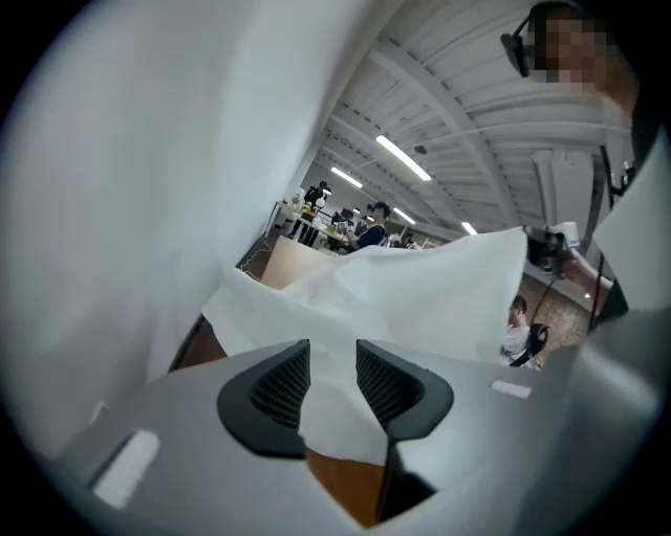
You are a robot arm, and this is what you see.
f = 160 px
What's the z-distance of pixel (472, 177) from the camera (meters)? About 2.224 meters from the camera.
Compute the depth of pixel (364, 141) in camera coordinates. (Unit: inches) 127.9 inches or so.
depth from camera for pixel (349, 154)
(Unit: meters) Maybe 3.984 meters.
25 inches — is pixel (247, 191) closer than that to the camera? No
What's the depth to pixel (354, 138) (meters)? 3.280 meters from the camera.
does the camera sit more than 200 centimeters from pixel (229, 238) No
